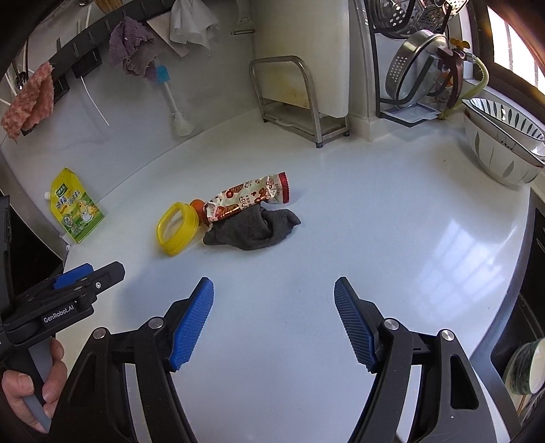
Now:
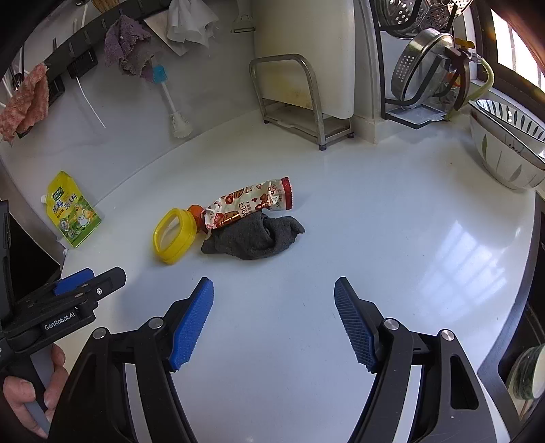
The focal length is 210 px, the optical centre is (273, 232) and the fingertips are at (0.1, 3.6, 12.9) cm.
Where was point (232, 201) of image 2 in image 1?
[232, 195]
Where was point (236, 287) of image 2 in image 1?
[236, 279]
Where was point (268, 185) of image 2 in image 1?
[266, 180]
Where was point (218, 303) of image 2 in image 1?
[219, 298]
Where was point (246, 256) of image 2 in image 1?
[245, 245]
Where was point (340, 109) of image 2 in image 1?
[335, 109]
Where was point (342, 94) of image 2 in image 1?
[337, 93]
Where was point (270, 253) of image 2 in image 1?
[268, 243]
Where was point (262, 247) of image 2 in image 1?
[260, 237]
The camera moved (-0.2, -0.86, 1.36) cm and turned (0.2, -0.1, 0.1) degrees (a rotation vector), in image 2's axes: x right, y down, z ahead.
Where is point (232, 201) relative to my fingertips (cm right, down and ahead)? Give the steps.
Same point in image 1: (232, 195)
Lens distortion: small
Corrected for the turn = (232, 195) rotated by (-0.2, 0.1, -0.1) degrees = (232, 196)
Parallax in y = 196 - 201 = -5 px, too small to triangulate
Depth by eye: about 24.3 cm
Right of the camera: about -4.9 cm
Down from the camera: about -3.6 cm
Offset = (right, down, depth) - fingertips = (-4.9, -3.6, 24.3) - (0.1, 3.6, 12.9) = (-5.0, -7.2, 11.4) cm
If I closed now, would that point be between the fingertips? no
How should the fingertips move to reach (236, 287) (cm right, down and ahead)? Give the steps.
Same point in image 1: (236, 279)
Lens distortion: too large to triangulate
Depth by eye: about 20.8 cm
Right of the camera: about -3.8 cm
Down from the camera: about 5.7 cm
Offset = (right, down, depth) - fingertips = (-3.8, 5.7, 20.8) - (0.1, 3.6, 12.9) = (-3.9, 2.1, 7.9) cm
If I closed now, would that point be between the fingertips? no
